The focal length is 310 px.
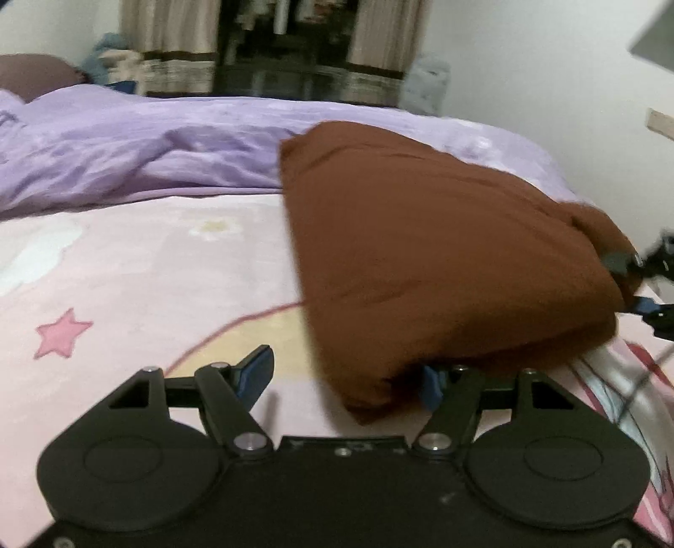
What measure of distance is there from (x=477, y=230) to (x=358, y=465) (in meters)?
0.15

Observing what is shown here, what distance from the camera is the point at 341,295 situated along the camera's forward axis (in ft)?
0.52

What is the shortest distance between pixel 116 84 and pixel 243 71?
5.315ft

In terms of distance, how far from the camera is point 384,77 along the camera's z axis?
2.13 metres

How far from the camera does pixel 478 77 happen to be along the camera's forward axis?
169.1cm

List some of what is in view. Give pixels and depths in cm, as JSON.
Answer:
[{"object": "pink bed", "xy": [148, 274], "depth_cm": 23.1}]

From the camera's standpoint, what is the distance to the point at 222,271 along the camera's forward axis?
0.25 metres

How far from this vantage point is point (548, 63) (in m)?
1.12

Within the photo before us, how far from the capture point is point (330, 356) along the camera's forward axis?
0.466 feet

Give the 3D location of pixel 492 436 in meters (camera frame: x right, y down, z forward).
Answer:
(0.033, 0.036, 0.056)

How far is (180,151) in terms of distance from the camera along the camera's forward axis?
0.39 m

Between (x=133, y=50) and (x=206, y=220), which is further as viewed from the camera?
(x=133, y=50)

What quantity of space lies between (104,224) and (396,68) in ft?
8.26

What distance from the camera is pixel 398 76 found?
7.057 ft

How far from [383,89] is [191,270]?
97.18 inches

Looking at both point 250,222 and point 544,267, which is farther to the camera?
point 250,222

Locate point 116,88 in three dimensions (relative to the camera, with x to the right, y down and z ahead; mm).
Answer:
(-1553, -1253, 1428)

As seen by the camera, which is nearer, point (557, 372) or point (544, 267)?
point (544, 267)
